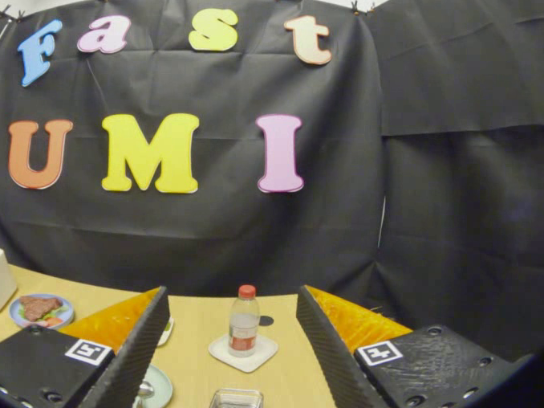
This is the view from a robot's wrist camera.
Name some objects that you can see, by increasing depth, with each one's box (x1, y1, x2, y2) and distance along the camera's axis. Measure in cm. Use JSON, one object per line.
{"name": "plastic bottle", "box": [228, 285, 259, 357], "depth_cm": 40.8}
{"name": "colorful foam letter", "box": [77, 15, 132, 54], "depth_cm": 76.2}
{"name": "colorful foam letter", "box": [189, 9, 238, 51], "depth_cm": 81.4}
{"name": "colorful foam letter", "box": [102, 113, 199, 194], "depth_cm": 81.6}
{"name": "colorful foam letter", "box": [284, 15, 332, 65], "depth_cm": 84.8}
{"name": "colorful foam letter", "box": [256, 114, 304, 193], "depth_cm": 86.2}

